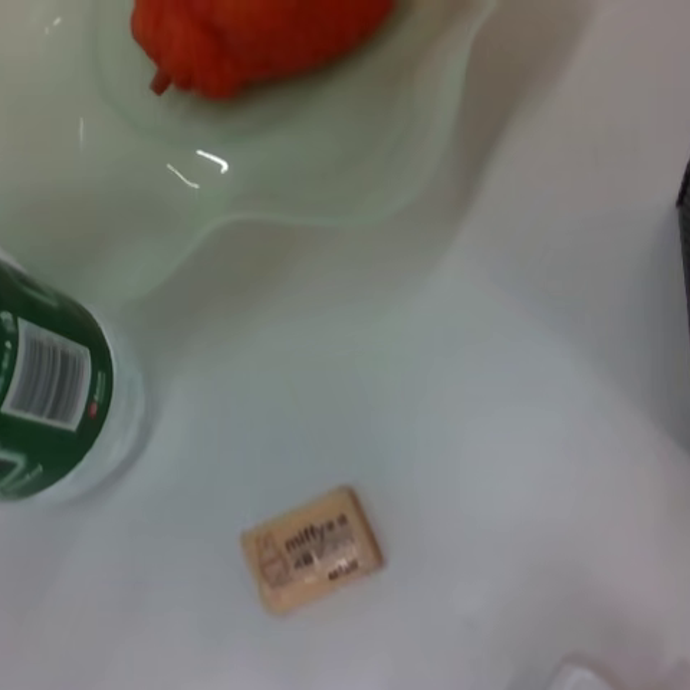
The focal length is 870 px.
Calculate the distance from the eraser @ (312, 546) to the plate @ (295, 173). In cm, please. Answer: 10.8 cm
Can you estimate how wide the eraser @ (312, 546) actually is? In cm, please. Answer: 2.2 cm
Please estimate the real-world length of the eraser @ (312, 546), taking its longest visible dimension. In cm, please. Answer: 3.2 cm
